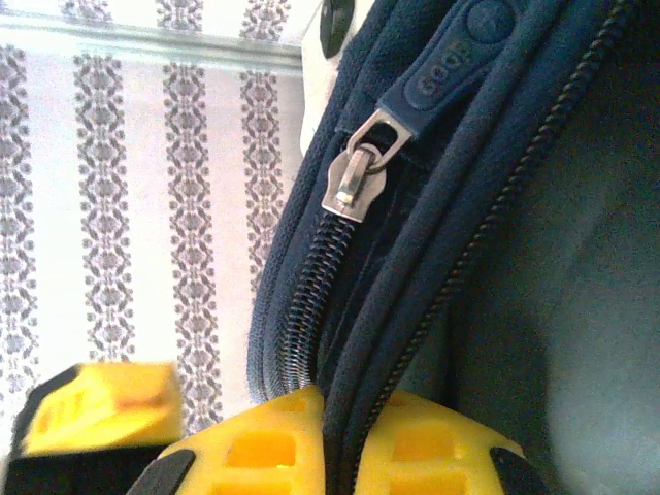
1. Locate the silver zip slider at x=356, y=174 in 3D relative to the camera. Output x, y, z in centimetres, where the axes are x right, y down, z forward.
(0.5, -1.6, 8.2)
